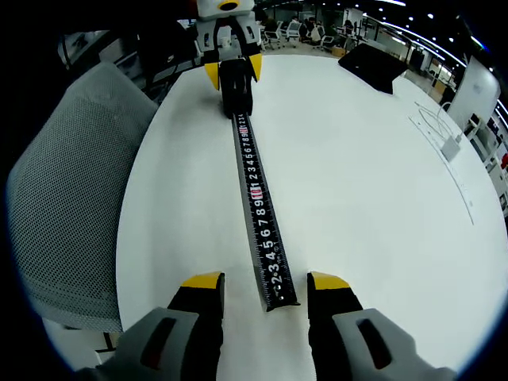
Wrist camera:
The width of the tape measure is 2.6 cm.
